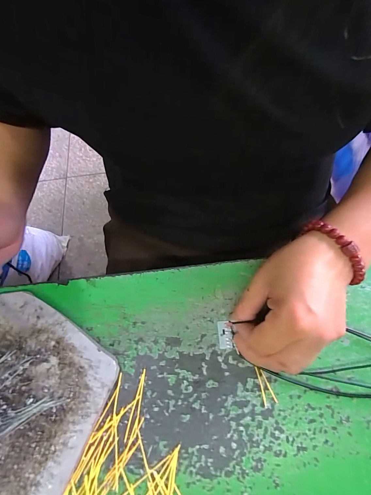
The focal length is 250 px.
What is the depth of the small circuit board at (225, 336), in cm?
24.1
